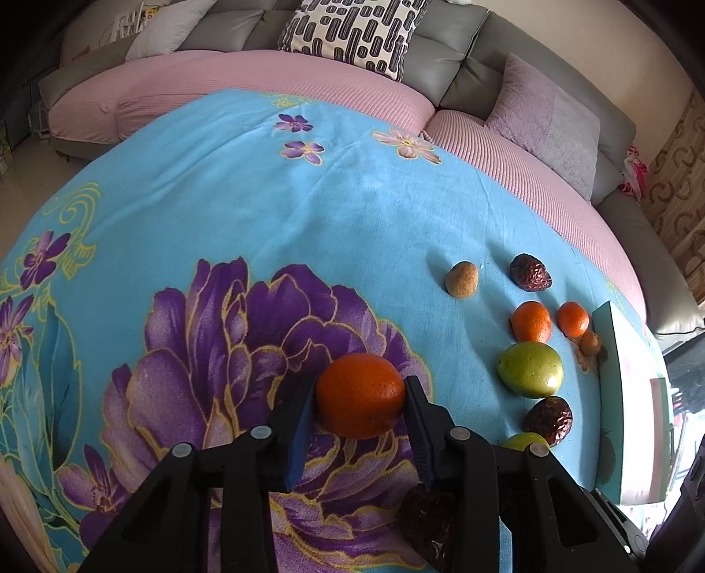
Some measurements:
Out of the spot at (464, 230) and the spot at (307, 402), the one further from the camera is the spot at (464, 230).
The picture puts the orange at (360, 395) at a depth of 3.9in.
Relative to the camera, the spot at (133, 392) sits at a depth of 3.5in.
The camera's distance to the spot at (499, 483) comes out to 2.4in.
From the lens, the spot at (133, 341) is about 3.9in away.
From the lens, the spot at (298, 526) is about 3.4in away.
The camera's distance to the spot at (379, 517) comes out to 3.9in.
